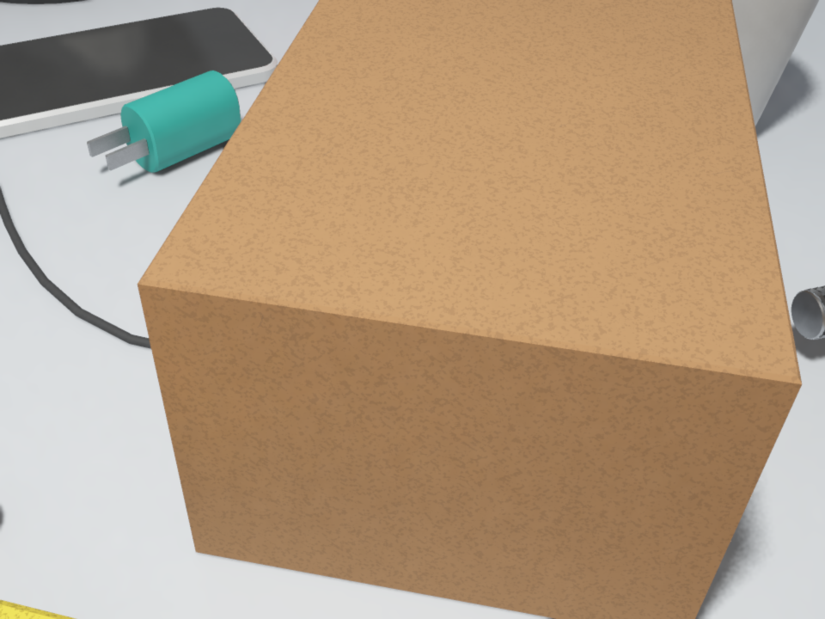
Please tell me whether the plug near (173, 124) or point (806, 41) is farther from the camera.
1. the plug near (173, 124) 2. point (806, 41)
2.
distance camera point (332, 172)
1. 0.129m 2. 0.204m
2.
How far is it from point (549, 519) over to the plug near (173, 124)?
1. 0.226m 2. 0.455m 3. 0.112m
1.
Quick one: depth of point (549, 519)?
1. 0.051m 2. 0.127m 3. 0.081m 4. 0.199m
4.
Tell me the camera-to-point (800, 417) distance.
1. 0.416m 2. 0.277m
2.
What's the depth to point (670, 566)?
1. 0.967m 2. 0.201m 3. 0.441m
2.
